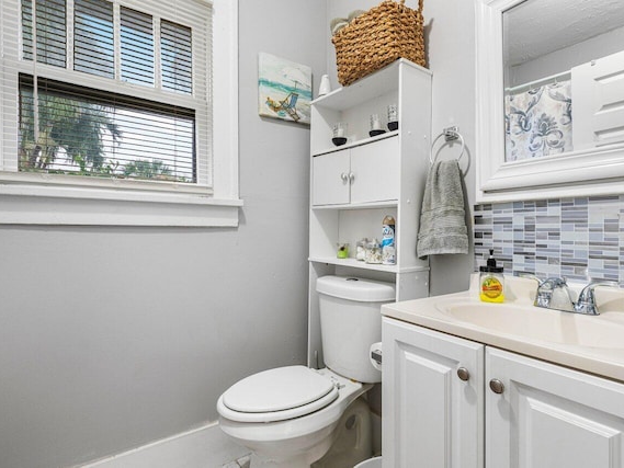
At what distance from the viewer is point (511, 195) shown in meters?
1.10

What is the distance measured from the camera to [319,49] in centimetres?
188

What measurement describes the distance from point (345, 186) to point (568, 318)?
36.3 inches

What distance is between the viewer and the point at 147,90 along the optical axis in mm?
1437

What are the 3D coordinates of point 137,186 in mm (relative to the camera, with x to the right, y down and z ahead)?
(-718, -194, 1382)

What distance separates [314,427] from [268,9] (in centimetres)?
187

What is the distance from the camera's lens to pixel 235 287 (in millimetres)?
1595

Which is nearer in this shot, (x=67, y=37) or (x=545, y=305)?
(x=545, y=305)

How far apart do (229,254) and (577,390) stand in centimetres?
131

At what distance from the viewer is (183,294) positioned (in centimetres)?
146

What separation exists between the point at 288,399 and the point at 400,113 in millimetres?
1113

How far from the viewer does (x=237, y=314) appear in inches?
62.9

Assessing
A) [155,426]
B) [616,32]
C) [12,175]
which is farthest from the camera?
[155,426]

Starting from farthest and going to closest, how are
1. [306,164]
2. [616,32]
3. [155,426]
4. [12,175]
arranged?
[306,164] > [155,426] > [12,175] > [616,32]

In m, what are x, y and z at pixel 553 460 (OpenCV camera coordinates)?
(0.45, 0.42, 0.63)

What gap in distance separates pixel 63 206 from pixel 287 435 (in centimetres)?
112

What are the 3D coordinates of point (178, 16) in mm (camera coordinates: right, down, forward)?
(-589, -955, 1479)

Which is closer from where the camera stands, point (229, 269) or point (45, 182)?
point (45, 182)

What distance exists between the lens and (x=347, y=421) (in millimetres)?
1479

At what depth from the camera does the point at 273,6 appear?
1693 millimetres

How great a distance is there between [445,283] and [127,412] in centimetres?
136

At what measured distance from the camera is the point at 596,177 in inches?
36.5
